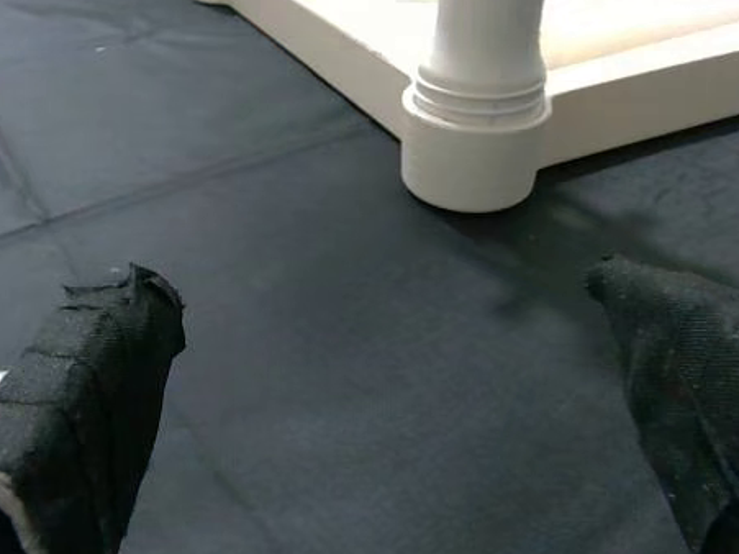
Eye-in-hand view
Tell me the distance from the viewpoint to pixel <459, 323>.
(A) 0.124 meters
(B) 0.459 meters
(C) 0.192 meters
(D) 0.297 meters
C
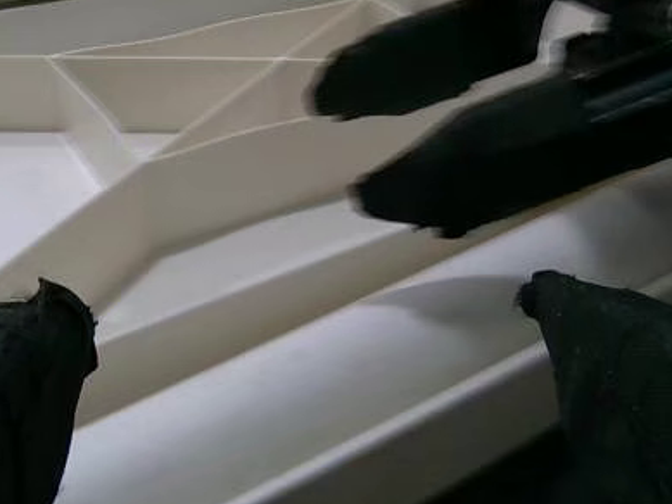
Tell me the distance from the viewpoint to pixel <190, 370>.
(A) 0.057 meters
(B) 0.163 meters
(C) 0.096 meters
B
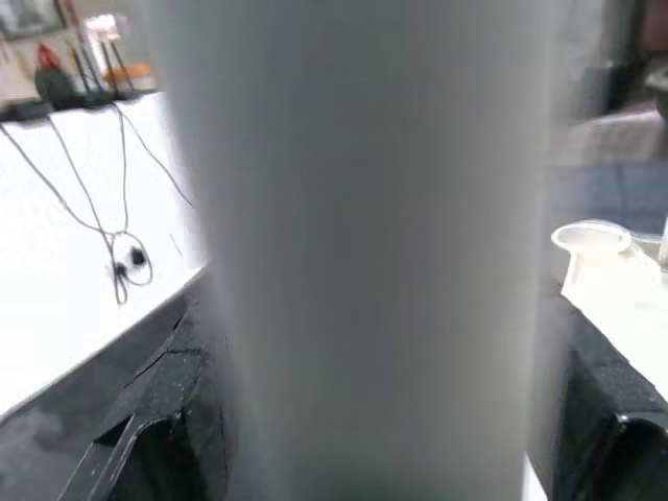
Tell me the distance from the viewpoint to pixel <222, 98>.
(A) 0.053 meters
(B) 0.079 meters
A
